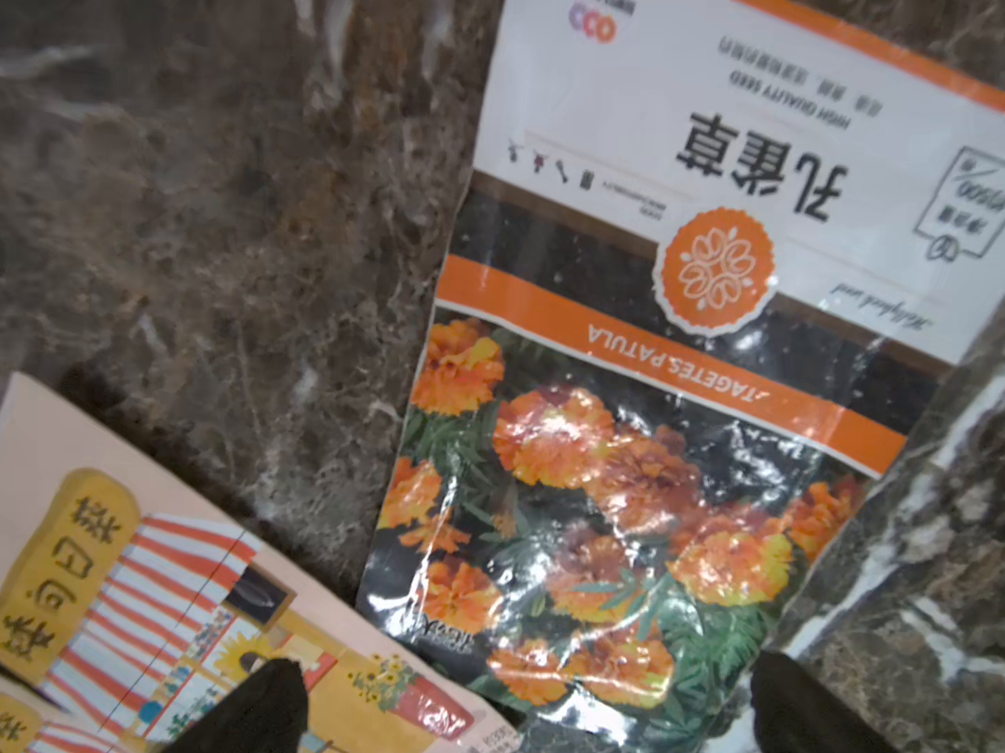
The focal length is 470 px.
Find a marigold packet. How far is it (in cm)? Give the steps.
Location: (758, 213)
Edge pixels: (443, 270), (899, 453)
Span in pixels = √((899 − 443)² + (453 − 270)²) = 491 px
Physical span ≈ 11.0 cm
Depth = focal length × physical span / span in pixels = 470 × 11.0 / 491 = 10.5 cm
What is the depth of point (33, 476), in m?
0.130
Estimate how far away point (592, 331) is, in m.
0.108
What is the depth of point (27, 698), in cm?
16.7
